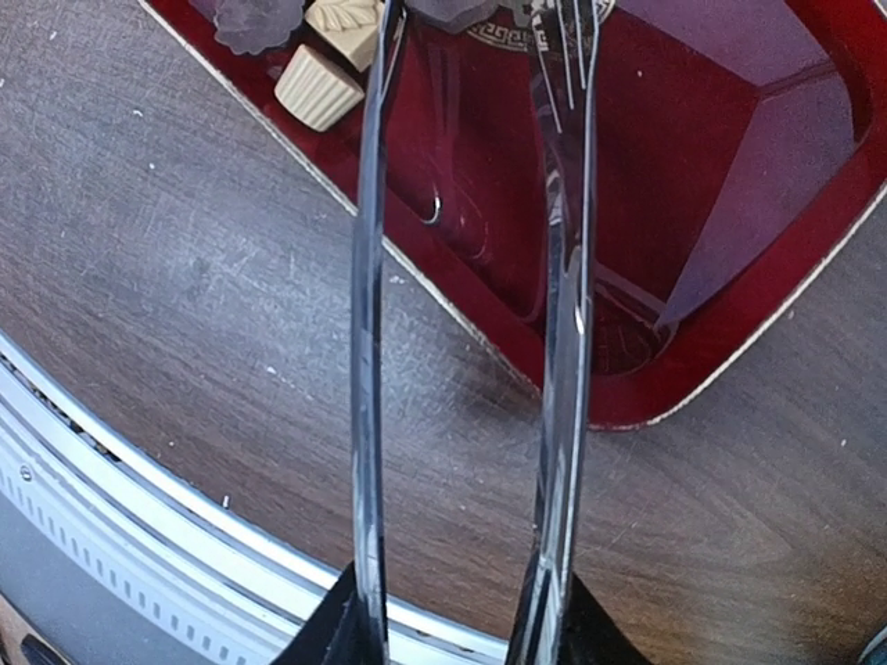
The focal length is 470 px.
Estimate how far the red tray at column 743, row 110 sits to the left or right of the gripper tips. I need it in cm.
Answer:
8.6 centimeters right
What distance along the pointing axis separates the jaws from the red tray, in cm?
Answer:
~6.7 centimeters
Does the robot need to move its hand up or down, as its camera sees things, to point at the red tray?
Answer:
Up
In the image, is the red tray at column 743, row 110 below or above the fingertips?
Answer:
Above
